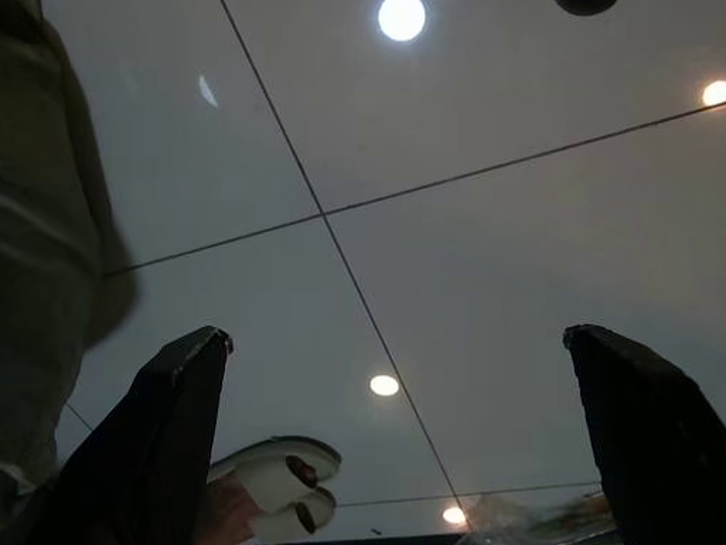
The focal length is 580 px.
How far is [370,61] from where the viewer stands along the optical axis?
56.1 centimetres

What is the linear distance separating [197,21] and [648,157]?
0.482 m

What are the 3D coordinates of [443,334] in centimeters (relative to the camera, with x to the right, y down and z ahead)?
(11.1, 8.5, 77.7)

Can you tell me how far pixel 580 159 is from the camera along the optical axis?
59.9cm

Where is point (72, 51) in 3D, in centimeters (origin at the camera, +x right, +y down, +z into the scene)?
(-30.2, -23.1, 58.4)

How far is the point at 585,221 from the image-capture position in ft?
2.108

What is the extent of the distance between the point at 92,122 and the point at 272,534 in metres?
0.761

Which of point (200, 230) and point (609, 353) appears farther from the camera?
point (200, 230)

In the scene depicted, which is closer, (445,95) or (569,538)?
(445,95)

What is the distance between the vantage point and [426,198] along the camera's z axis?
2.125 feet

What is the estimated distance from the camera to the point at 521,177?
0.619 m

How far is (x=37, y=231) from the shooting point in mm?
573

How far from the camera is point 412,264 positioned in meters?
0.708

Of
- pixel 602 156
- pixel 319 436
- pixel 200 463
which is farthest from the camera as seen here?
pixel 319 436

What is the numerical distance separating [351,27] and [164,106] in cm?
22.3

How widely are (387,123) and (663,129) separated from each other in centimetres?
28.0

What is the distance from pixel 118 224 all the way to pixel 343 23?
1.263 feet

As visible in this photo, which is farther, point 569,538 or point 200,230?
point 569,538

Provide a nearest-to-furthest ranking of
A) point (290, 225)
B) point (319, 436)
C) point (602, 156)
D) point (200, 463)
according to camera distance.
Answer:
point (200, 463) → point (602, 156) → point (290, 225) → point (319, 436)

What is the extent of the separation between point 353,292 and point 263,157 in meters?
0.213

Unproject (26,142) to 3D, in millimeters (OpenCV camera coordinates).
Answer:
(-329, -127, 547)

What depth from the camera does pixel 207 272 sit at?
2.462ft

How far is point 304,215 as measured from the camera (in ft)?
2.234
